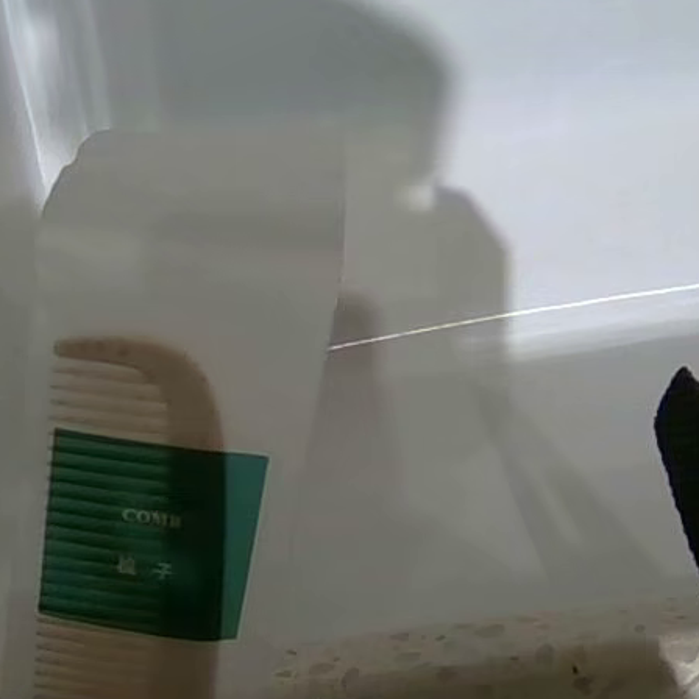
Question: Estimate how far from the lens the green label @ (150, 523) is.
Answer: 138mm

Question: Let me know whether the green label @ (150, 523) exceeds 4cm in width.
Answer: nope

